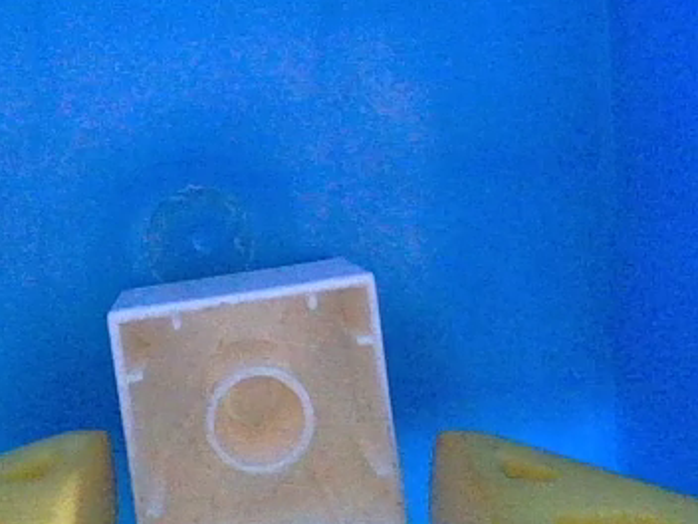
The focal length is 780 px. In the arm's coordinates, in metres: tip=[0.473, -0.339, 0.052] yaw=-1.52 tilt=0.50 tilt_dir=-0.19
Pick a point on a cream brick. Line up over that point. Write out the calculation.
Cream brick: at (256, 443)
Where the gripper would land: (272, 474)
Gap right in the picture ≈ -0.003 m
Gap up in the picture ≈ 0.004 m
Picture right, in the arm's axes = (cos(yaw), sin(yaw)) = (cos(-1.52), sin(-1.52)) = (0.051, -0.999)
Picture up, in the arm's axes = (-sin(yaw), cos(yaw)) = (0.999, 0.051)
Move = gap right * picture right + gap up * picture up = -0.003 * (0.051, -0.999) + 0.004 * (0.999, 0.051) = (0.004, 0.003) m
Goal = tip + move = (0.473, -0.339) + (0.004, 0.003) = (0.477, -0.336) m
Distance to move = sqrt(0.004^2 + 0.003^2) = 0.005 m
Already lined up (within 0.02 m)? 0.005 < 0.02, so yes
